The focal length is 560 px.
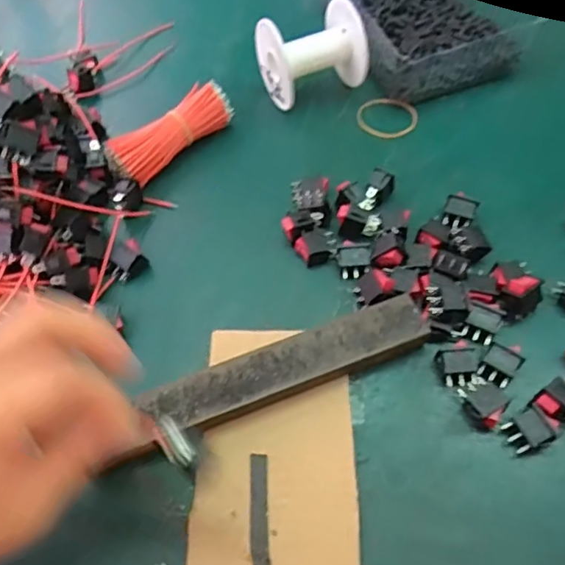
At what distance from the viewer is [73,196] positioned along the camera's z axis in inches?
14.86

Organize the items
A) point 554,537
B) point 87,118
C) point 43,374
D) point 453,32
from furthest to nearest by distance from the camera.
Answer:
point 453,32 → point 87,118 → point 554,537 → point 43,374

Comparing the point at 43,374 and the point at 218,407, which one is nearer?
the point at 43,374

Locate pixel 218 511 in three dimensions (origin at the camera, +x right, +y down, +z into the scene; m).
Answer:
(-0.033, 0.118, 0.288)

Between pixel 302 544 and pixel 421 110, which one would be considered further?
pixel 421 110

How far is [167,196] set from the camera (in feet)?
1.34

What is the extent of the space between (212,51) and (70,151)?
0.17 m

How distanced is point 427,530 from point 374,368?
3.61 inches

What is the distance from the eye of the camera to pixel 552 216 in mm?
393

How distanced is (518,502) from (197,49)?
42.9cm

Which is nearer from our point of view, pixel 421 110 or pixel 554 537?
pixel 554 537

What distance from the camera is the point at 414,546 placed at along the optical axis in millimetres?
275

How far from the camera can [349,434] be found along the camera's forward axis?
12.13 inches

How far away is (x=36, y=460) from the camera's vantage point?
0.702 feet

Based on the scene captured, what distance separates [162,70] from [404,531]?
40.8 cm

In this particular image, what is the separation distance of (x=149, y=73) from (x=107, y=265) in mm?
210

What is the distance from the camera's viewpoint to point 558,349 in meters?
0.34

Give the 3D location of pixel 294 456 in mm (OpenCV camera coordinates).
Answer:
(7, 94, 303)

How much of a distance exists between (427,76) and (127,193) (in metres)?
0.25

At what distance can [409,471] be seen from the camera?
296 millimetres

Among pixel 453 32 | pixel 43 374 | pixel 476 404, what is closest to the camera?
pixel 43 374

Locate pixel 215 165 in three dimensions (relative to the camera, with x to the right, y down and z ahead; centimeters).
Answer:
(-5.1, -8.8, 42.6)

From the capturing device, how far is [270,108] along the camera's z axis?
0.46 m
